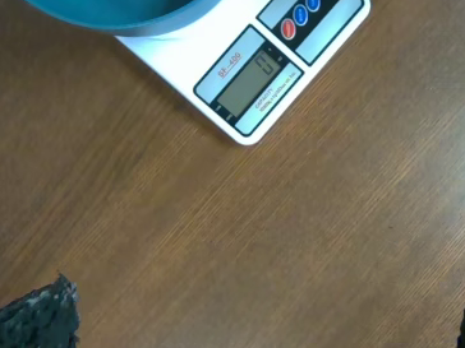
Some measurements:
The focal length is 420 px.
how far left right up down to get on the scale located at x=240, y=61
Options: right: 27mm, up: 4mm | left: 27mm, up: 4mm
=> left: 27mm, up: 4mm
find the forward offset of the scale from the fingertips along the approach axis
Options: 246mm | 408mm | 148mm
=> 246mm
